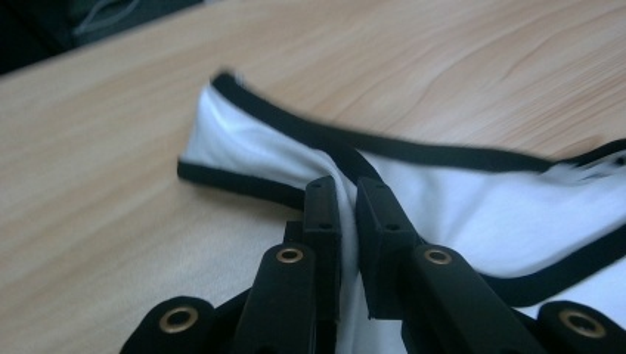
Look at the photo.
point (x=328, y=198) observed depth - 90 millimeters
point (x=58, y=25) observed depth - 1279 millimeters
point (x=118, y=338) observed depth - 113 millimeters
